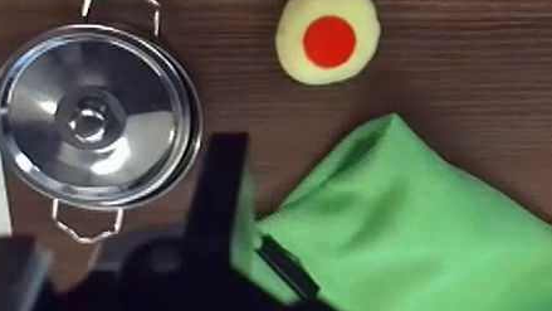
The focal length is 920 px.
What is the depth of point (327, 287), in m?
0.513
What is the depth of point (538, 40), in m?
0.487
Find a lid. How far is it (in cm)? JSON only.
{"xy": [94, 102], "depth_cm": 44.1}
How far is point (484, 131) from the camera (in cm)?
50.2
